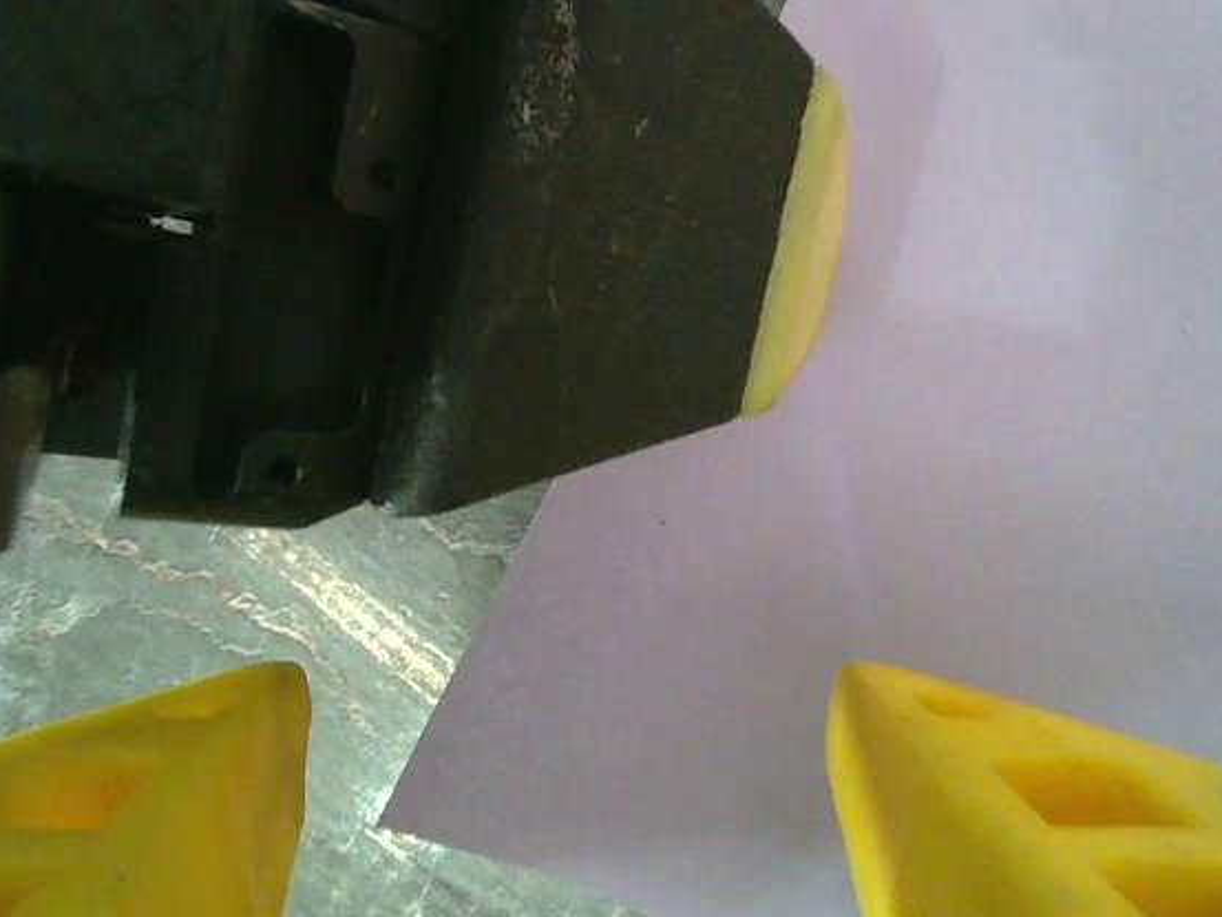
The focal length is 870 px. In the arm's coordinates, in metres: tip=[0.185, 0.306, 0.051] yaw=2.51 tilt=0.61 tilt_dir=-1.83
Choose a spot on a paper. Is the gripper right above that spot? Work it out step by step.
Paper: pixel (957, 520)
Spot straight below the gripper: (632, 642)
Offset right in the picture ≈ 0.047 m
Offset up in the picture ≈ 0.019 m
Picture right, in the arm's axes = (cos(yaw), sin(yaw)) = (cos(2.51), sin(2.51)) = (-0.807, 0.590)
Picture up, in the arm's axes = (-sin(yaw), cos(yaw)) = (-0.590, -0.807)
Move = offset right · picture right + offset up · picture up = 0.047 · (-0.807, 0.590) + 0.019 · (-0.590, -0.807) = (-0.049, 0.012) m
Goal = tip + move = (0.185, 0.306) + (-0.049, 0.012) = (0.136, 0.318) m
Length of the move = √((-0.049)² + 0.012²) = 0.050 m
Lined up (within 0.02 m)? 0.050 ≥ 0.02, so no
